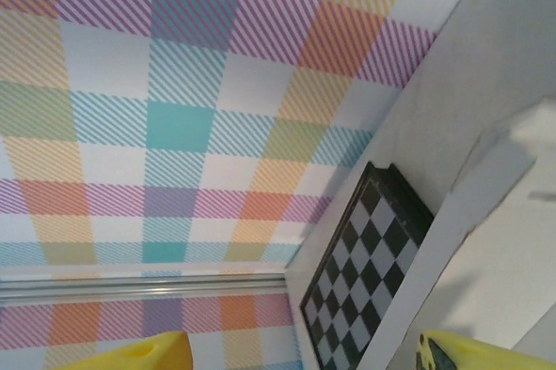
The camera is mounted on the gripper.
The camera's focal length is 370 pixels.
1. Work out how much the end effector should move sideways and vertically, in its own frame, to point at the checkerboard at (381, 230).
right: 11.1cm, down: 17.2cm
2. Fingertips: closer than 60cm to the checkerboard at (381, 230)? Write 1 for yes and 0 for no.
1
